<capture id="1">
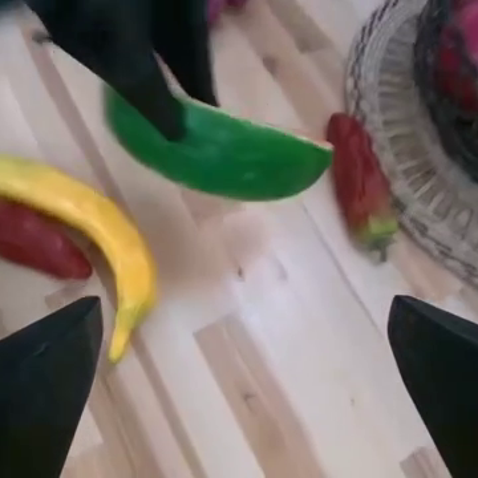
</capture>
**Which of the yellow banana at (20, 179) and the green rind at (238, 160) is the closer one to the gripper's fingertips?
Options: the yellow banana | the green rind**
the green rind

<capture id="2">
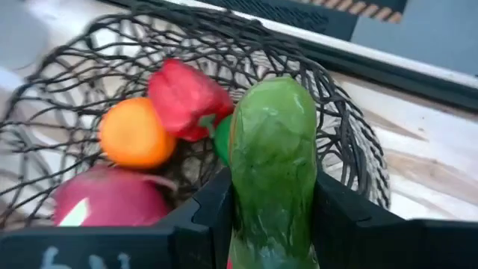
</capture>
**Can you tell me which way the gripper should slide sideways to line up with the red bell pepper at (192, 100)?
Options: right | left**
left

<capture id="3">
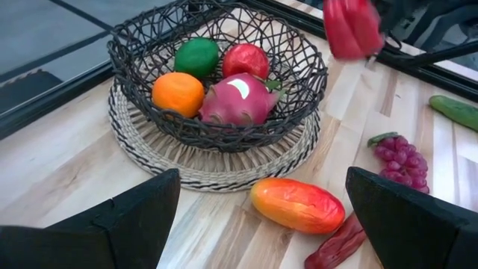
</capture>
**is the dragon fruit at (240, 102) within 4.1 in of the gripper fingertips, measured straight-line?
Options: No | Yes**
No

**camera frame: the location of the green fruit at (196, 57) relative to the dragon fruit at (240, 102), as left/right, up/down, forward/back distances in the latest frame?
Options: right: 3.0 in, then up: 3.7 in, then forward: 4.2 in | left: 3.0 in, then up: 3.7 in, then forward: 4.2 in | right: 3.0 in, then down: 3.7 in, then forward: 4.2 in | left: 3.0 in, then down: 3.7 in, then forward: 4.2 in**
left: 3.0 in, then up: 3.7 in, then forward: 4.2 in

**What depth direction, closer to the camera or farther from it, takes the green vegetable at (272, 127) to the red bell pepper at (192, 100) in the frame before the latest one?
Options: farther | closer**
farther

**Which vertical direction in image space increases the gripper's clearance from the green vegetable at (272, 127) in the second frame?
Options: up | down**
down

